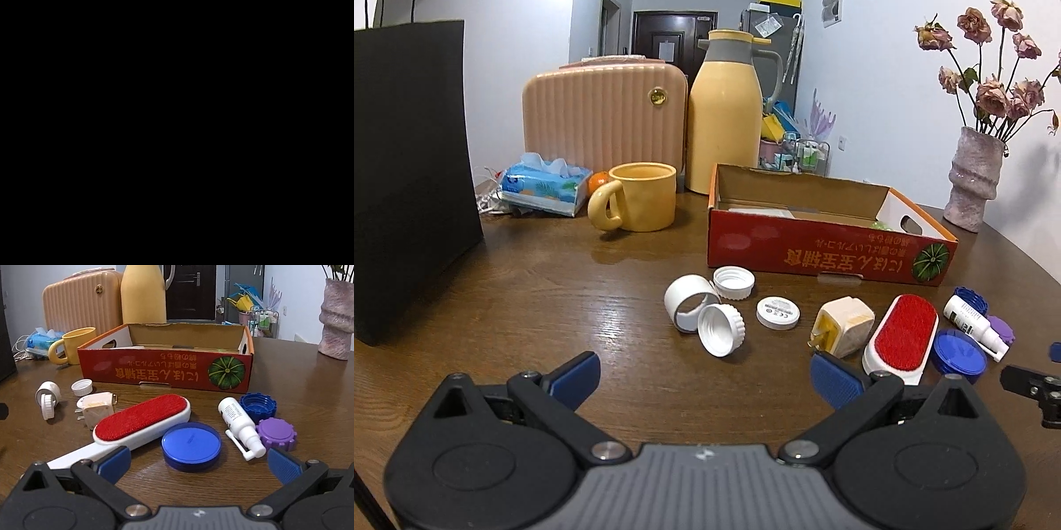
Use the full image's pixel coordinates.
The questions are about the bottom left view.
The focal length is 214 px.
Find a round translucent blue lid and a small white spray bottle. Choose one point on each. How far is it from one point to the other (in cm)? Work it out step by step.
Round translucent blue lid: at (190, 446), depth ≈ 22.4 cm
Small white spray bottle: at (238, 420), depth ≈ 24.5 cm
Offset across the image ≈ 6.0 cm
Depth offset = 24.5 − 22.4 = 2.1 cm
Distance = √(offset across the image² + depth offset²) = √(6.0² + 2.1²) = 6.4 cm
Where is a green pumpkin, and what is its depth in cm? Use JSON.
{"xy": [226, 373], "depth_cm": 33.2}
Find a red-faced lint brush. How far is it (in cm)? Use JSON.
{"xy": [142, 418], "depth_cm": 24.2}
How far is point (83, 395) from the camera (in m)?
0.34
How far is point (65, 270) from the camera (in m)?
2.23
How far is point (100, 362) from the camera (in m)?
0.36
